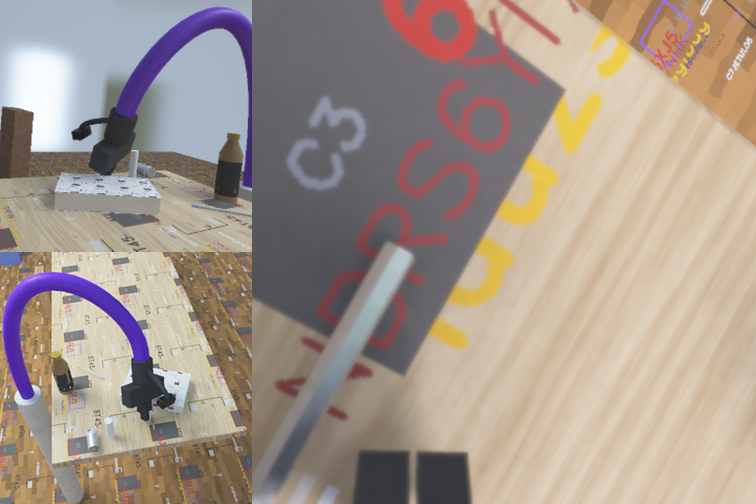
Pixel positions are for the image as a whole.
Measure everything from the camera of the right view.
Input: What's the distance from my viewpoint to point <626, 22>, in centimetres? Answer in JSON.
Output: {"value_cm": 104}
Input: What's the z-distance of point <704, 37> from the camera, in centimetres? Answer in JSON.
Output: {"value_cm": 110}
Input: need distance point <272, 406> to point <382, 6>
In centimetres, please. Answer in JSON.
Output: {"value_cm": 7}
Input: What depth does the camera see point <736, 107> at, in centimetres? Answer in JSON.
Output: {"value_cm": 114}
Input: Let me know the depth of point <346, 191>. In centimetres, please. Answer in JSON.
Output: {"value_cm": 11}
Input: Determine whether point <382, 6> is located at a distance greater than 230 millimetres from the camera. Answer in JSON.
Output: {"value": false}
